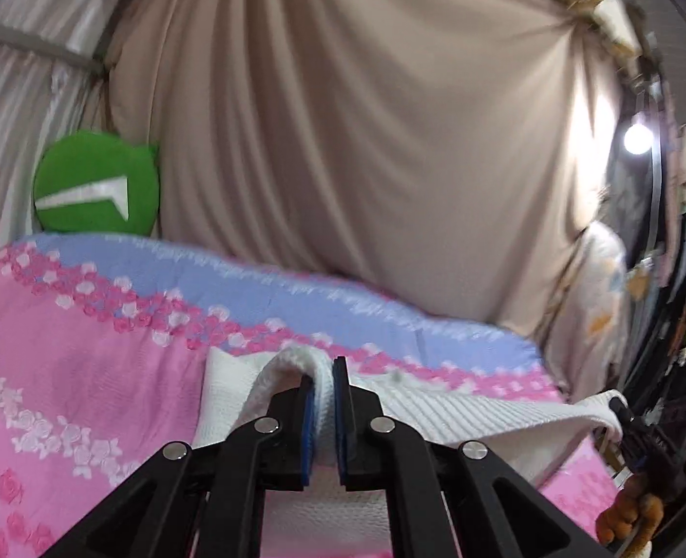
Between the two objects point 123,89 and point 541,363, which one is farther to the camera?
point 541,363

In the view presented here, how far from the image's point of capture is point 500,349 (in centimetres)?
76.1

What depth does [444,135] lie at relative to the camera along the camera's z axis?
597 millimetres

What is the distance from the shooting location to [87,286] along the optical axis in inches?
14.99

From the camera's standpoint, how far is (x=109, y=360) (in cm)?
29.4

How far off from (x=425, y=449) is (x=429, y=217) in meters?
0.679

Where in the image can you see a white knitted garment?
(447, 411)

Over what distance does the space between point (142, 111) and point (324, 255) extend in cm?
61.4

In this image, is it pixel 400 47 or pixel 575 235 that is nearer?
pixel 400 47

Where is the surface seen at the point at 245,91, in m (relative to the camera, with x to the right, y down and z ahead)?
(-0.205, -0.416, 0.541)

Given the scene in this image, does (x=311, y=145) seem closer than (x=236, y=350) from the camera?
No

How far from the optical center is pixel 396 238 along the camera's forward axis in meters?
0.707

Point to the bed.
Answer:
(57, 362)

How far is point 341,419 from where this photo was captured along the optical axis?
0.277 ft

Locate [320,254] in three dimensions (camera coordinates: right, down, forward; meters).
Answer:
(-0.055, -0.061, 0.750)

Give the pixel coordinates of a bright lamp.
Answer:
(637, 138)

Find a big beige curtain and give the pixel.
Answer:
(350, 143)

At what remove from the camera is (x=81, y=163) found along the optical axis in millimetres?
456

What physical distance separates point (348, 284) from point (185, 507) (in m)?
0.722

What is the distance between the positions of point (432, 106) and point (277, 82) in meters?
0.336

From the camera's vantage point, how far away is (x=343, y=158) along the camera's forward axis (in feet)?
1.984

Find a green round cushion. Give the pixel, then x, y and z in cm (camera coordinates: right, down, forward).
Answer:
[96,191], at (-56.4, -21.1, 49.8)
